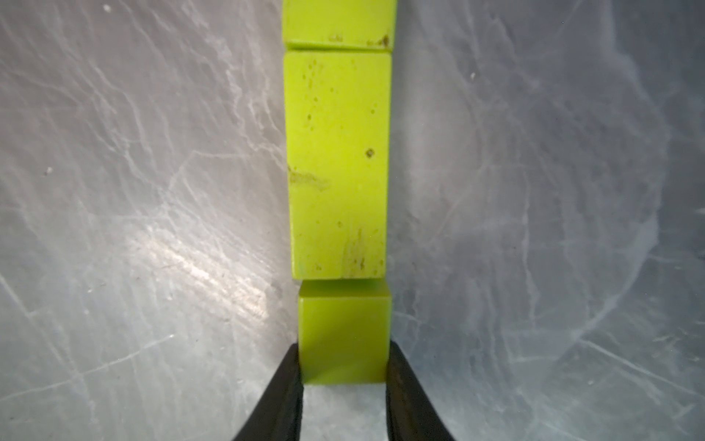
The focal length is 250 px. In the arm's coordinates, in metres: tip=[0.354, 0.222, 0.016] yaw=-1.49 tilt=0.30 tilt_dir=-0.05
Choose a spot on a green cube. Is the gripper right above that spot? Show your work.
Green cube: pixel (345, 328)
Where the gripper would land: (346, 356)
Gap right in the picture ≈ -0.001 m
Gap up in the picture ≈ 0.019 m
Picture right, in the arm's axes = (cos(yaw), sin(yaw)) = (cos(-1.49), sin(-1.49)) = (0.081, -0.997)
Picture up, in the arm's axes = (-sin(yaw), cos(yaw)) = (0.997, 0.081)
Move = gap right * picture right + gap up * picture up = -0.001 * (0.081, -0.997) + 0.019 * (0.997, 0.081) = (0.019, 0.003) m
Goal = tip + move = (0.354, 0.222) + (0.019, 0.003) = (0.373, 0.225) m
Length of the move = sqrt(0.019^2 + 0.003^2) = 0.019 m
Lined up (within 0.02 m)? 0.019 < 0.02, so yes
